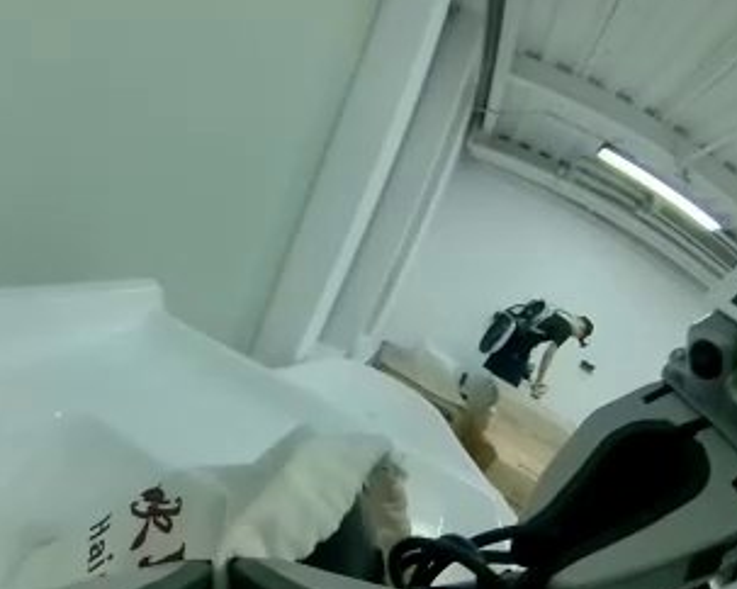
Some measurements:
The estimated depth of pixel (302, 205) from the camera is 1.22 metres.
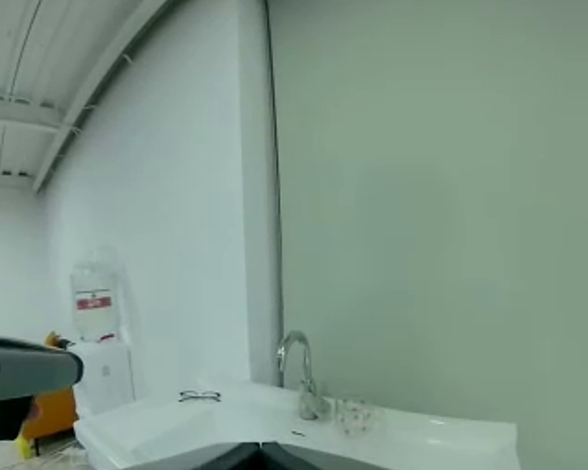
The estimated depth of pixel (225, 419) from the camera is 0.71 metres.
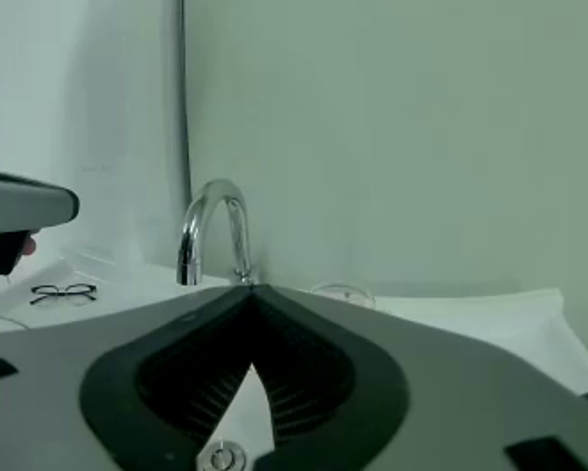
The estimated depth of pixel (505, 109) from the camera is 0.40 metres.
